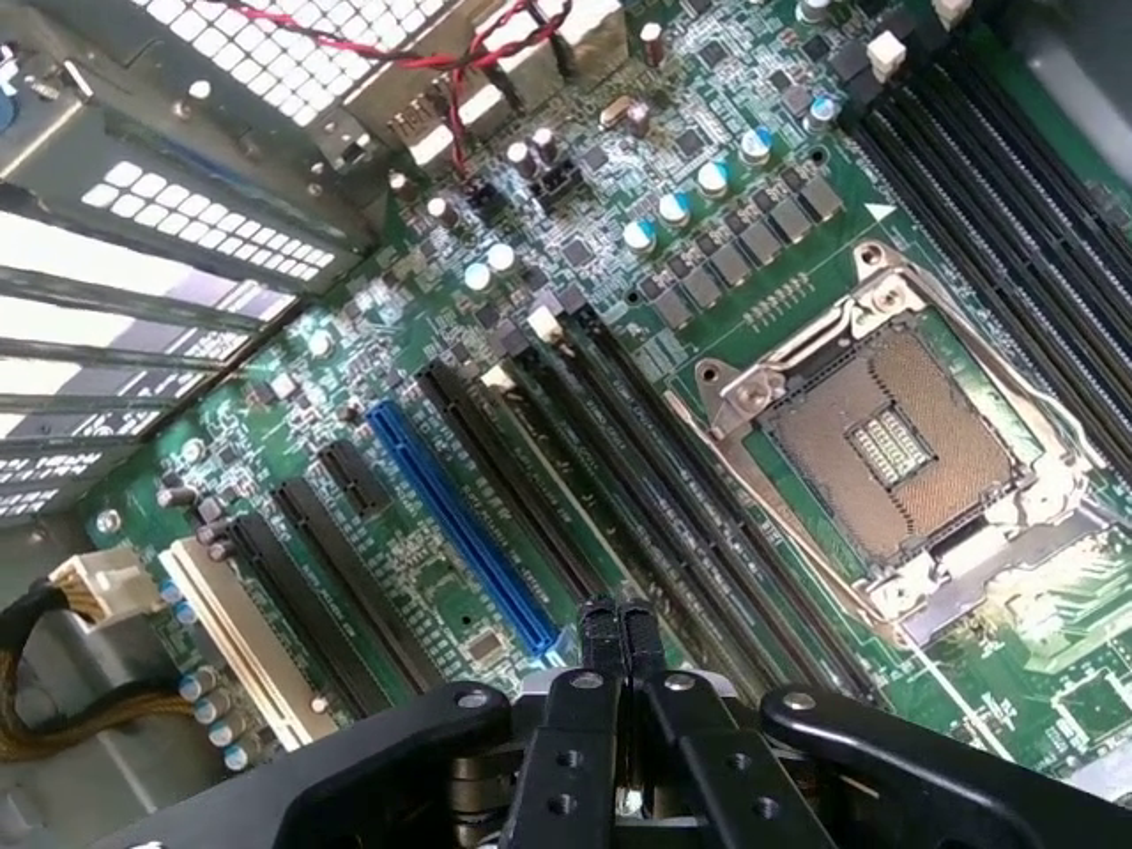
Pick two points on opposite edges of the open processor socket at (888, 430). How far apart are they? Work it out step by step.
Actual span ≈ 8.5 cm
Endpoints: (803, 330), (1011, 574)
Span in the image = √((1011 − 803)² + (574 − 330)²) = 321 px
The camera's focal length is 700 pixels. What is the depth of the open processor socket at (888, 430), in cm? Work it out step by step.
Depth = focal length × actual span ÷ span in the image = 700 × 8.5 ÷ 321 = 18.5 cm
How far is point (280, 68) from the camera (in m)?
0.16
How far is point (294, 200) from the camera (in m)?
0.18
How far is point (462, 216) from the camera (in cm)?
21.7
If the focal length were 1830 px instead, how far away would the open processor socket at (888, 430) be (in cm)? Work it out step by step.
Depth = focal length × actual span ÷ span in the image = 1830 × 8.5 ÷ 321 = 48.5 cm
